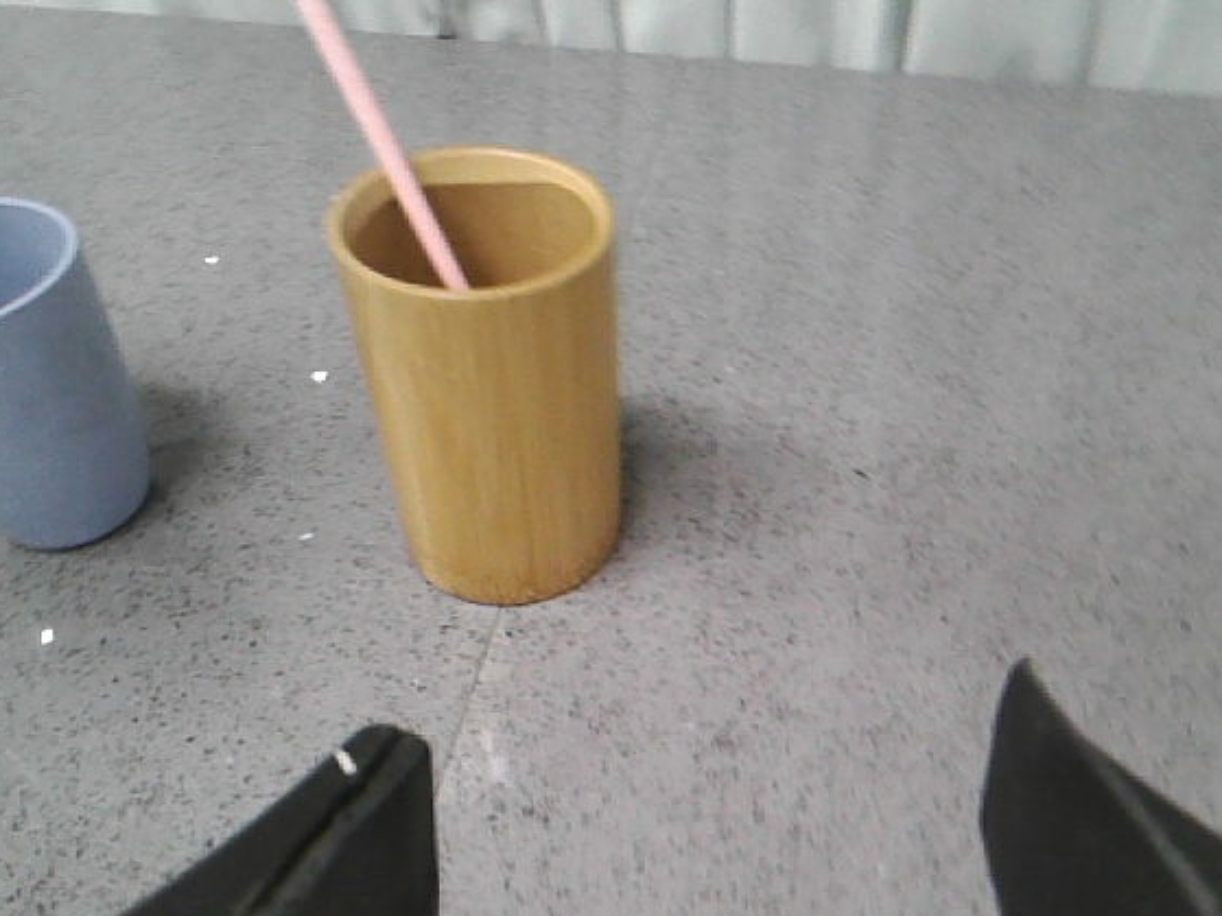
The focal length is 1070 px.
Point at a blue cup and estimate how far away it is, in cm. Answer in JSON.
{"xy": [68, 453], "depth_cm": 36.0}
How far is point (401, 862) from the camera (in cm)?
10.4
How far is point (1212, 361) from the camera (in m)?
0.479
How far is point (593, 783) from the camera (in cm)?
33.0
